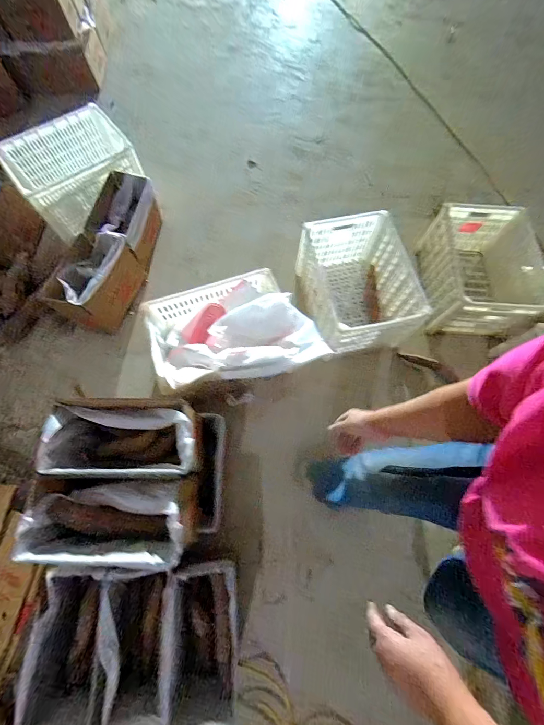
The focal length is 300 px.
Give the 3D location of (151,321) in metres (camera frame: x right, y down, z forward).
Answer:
(-0.417, -0.143, 1.026)

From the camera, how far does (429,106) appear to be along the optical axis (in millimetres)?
1930

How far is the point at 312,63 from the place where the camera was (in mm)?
1869

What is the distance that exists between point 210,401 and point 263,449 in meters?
0.30

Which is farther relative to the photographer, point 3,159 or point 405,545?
point 3,159

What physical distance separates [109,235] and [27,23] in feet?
5.22

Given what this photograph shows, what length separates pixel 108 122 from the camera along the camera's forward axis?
142.3 cm

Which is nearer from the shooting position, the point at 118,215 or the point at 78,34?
the point at 118,215

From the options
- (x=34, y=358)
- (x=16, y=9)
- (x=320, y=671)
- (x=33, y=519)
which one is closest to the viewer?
(x=33, y=519)

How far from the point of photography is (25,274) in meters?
1.34

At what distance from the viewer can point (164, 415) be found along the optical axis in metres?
0.76

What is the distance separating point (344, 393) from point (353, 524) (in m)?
0.52

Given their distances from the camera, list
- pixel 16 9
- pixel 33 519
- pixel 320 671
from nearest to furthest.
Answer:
pixel 33 519 → pixel 320 671 → pixel 16 9

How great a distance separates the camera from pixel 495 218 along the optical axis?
4.169 feet

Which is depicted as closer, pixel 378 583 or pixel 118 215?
pixel 378 583

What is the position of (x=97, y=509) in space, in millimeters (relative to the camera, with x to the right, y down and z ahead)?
(-430, 362, 729)

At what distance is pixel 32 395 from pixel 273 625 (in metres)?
1.28

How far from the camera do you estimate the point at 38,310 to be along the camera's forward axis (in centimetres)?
120.8

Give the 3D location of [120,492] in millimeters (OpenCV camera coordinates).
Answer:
(-371, 319, 725)

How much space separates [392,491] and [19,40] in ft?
9.45

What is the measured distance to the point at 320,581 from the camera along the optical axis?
1.05m

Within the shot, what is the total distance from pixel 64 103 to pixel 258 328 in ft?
7.47

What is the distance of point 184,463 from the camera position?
2.237ft
